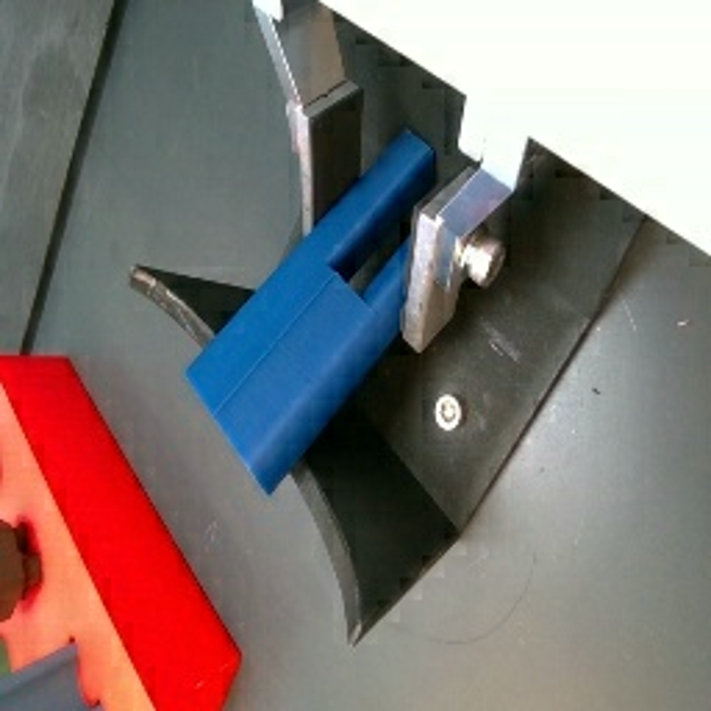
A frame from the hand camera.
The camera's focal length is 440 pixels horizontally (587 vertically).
lens-to-point at x=51, y=306 distance	13.7 inches
the point at x=545, y=170 to the point at x=437, y=581 straight line	4.7 inches
camera-to-point at x=315, y=645 distance	7.9 inches
the point at x=437, y=581 range from camera	6.7 inches
